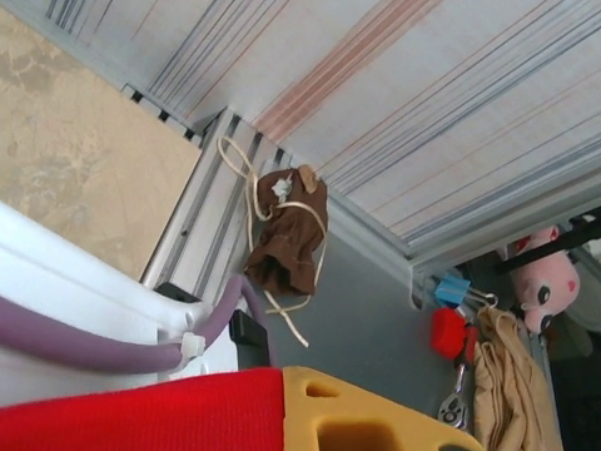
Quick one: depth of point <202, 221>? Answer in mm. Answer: 418 millimetres
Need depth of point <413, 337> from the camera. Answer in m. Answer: 0.542 metres
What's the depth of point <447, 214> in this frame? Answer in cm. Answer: 56.1 centimetres
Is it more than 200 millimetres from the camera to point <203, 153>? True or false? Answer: true
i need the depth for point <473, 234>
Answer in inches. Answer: 21.6 inches
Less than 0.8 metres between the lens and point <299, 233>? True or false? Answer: true
